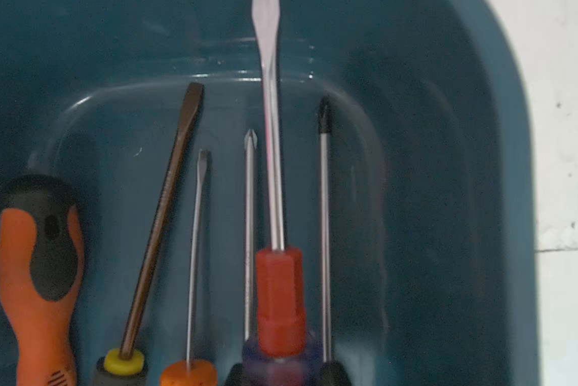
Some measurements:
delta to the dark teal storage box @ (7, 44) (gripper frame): 8 cm left, 8 cm up and 4 cm forward.
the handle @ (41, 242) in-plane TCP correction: 8 cm left and 2 cm up.
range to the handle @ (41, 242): 12 cm.
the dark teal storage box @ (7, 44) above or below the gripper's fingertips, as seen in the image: Above.
